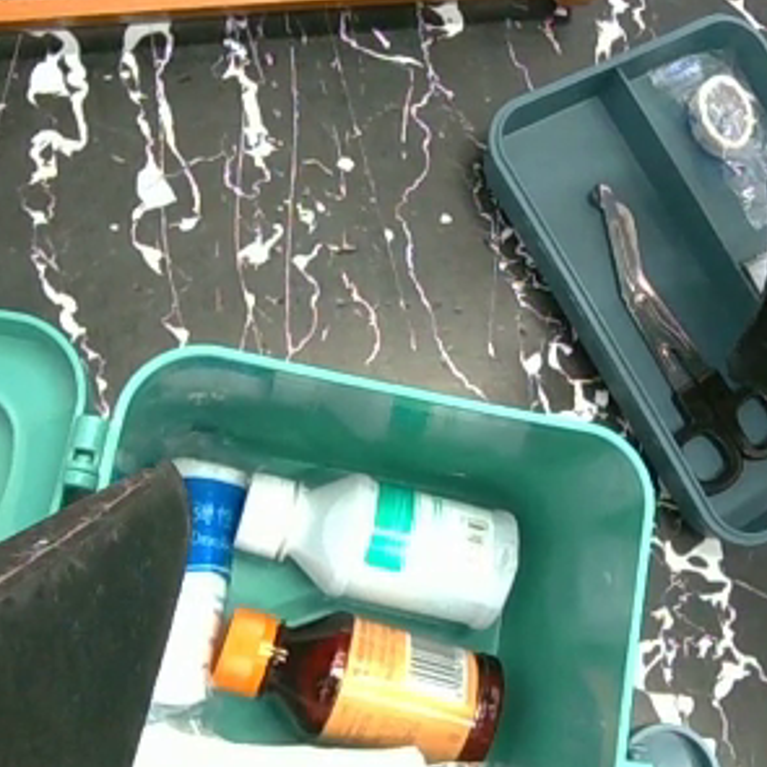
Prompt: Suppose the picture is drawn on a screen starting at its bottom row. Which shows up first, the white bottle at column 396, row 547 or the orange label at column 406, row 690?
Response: The orange label

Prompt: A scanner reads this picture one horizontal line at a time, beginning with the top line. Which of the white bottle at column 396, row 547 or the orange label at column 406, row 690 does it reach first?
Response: The white bottle

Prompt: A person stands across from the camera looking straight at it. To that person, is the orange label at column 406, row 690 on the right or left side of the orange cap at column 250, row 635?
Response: Left

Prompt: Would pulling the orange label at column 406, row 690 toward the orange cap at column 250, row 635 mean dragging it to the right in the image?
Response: No

